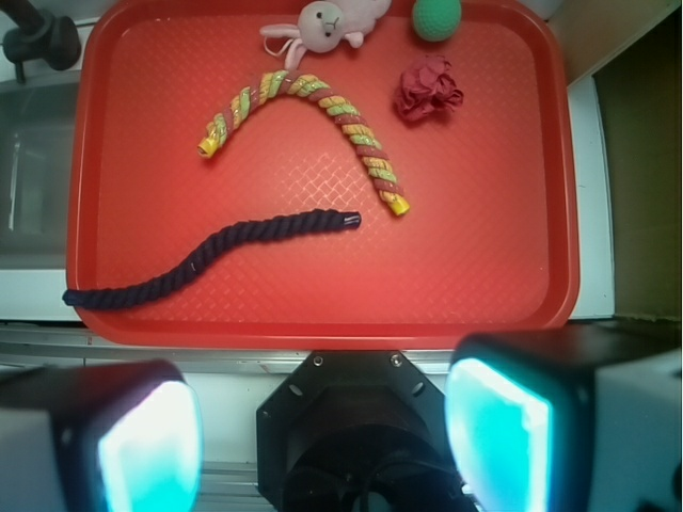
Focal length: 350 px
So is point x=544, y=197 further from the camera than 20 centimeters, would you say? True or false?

True.

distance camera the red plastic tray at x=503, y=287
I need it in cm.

Its depth is about 28.6 centimeters.

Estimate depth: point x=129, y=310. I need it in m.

0.277 meters or so.

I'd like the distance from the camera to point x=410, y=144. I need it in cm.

I'd say 29.2 centimeters.

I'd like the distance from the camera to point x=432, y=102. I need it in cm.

27.6 centimeters or so.

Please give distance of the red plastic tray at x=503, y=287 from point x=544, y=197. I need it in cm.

About 8.6 centimeters apart.

